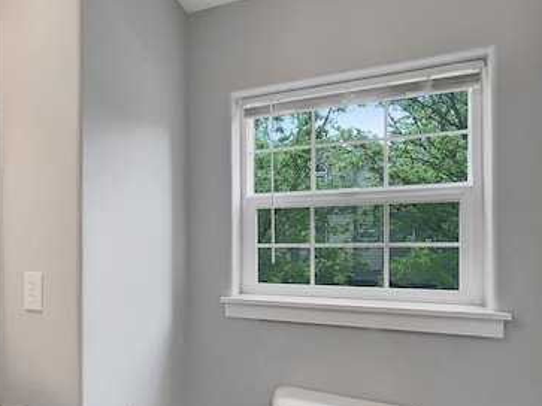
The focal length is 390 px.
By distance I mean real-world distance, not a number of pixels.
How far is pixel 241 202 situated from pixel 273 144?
0.29 m

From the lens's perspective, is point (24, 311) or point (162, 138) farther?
point (162, 138)

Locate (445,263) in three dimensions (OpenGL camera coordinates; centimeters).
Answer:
(63, -24, -161)

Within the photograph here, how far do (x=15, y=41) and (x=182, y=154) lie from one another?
757 mm

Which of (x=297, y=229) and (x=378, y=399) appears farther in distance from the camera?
(x=297, y=229)

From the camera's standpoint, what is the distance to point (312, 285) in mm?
1690

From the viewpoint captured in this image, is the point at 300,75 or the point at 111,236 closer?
the point at 111,236

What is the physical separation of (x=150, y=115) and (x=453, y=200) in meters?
1.18

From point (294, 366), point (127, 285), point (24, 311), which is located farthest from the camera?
point (294, 366)

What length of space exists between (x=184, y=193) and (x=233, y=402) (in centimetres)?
94

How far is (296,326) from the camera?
1.58 m

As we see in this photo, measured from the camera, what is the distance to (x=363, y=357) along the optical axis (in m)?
1.50

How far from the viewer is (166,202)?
158cm

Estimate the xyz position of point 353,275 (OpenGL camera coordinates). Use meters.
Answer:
(0.32, -0.30, -1.67)

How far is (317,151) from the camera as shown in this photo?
5.86 feet

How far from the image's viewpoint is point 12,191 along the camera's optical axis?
1.13m

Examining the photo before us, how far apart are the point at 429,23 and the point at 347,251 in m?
0.86

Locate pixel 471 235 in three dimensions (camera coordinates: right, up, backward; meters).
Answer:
(0.70, -0.13, -1.59)

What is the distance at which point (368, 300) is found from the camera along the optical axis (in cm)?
161

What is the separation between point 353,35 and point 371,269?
902 millimetres

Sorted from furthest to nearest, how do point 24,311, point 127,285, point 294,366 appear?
point 294,366, point 127,285, point 24,311

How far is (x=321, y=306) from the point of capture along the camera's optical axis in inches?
60.3

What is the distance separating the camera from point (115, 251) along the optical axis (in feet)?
3.98
